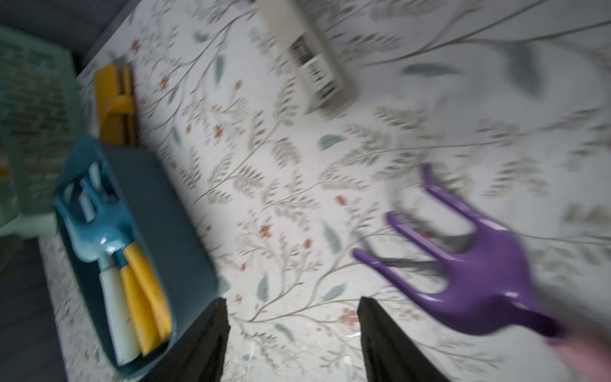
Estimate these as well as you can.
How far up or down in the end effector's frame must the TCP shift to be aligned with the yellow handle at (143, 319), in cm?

Down: 15.1 cm

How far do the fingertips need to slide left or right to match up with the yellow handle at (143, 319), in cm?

Left: 17.9 cm

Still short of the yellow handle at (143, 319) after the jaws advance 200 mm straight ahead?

Nope

